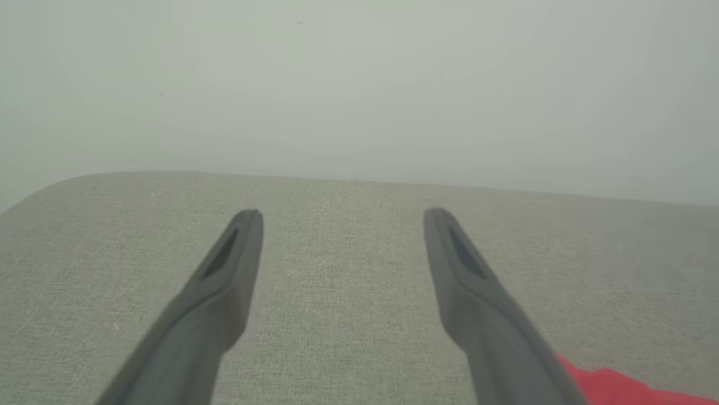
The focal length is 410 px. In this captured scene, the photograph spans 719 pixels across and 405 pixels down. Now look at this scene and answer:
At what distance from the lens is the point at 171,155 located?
0.660 m

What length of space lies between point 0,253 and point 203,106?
344 millimetres

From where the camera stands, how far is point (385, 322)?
0.289 metres

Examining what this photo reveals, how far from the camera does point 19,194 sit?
69.7 centimetres

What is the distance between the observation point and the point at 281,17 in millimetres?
557

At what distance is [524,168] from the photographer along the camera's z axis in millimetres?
669

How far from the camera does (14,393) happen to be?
0.227 metres

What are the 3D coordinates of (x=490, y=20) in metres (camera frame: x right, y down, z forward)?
(0.181, -0.253, 0.561)

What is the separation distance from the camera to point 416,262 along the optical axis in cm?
35.0

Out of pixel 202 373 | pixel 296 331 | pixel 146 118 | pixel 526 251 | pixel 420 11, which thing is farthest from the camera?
pixel 146 118

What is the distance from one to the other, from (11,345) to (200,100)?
436 millimetres

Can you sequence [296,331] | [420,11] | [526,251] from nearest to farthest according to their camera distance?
[296,331], [526,251], [420,11]

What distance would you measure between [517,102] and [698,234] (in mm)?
289

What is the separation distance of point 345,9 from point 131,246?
1.322 ft

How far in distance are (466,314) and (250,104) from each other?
23.32 inches

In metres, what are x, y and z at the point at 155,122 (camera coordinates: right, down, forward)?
(-0.317, -0.126, 0.632)

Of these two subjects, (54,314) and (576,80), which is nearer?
(54,314)

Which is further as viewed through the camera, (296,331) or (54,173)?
(54,173)

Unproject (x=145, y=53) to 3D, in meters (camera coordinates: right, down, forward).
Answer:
(-0.308, -0.216, 0.581)

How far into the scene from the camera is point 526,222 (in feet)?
1.402

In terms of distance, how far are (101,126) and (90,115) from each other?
0.022 metres

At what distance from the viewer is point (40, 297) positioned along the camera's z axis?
0.293 m

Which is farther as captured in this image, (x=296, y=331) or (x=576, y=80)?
(x=576, y=80)
